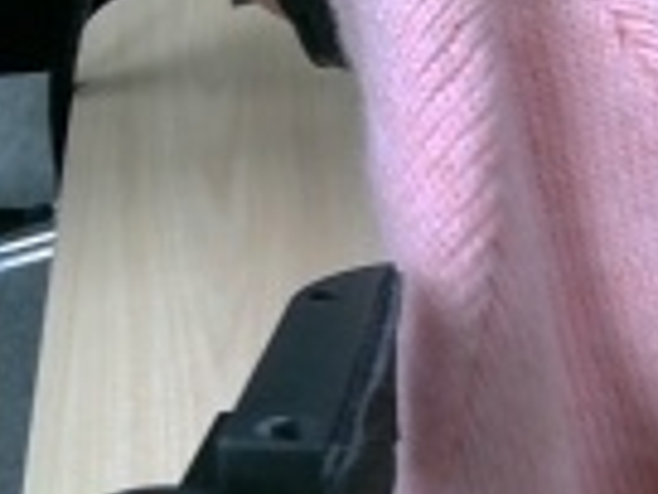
- Range to the spot at column 244, row 481?
- about 72 millimeters
- I'd like the distance from the camera to the pink cloth near column 592, row 293.
- about 137 millimeters
- how far is it the spot at column 379, row 41 to the spot at column 539, row 79
- about 22 millimeters
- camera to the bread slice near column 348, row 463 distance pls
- No bread slice in view, so I can't say.
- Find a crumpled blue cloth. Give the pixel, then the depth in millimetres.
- I don't see a crumpled blue cloth.
